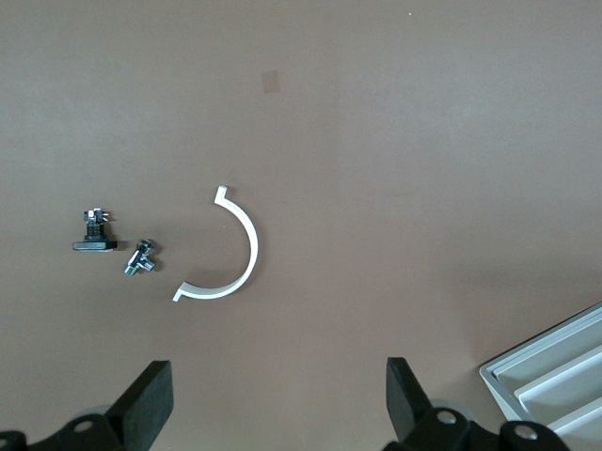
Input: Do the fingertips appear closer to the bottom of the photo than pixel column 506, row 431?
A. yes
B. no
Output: B. no
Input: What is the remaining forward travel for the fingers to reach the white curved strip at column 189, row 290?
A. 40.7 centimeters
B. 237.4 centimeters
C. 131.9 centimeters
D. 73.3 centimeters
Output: A. 40.7 centimeters
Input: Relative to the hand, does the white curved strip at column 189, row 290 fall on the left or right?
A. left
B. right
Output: A. left
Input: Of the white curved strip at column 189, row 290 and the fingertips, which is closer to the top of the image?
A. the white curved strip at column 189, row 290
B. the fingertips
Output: A. the white curved strip at column 189, row 290
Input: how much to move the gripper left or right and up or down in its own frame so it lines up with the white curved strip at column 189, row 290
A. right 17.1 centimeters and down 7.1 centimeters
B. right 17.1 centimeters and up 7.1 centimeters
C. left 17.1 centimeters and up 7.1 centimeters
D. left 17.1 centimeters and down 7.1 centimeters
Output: D. left 17.1 centimeters and down 7.1 centimeters
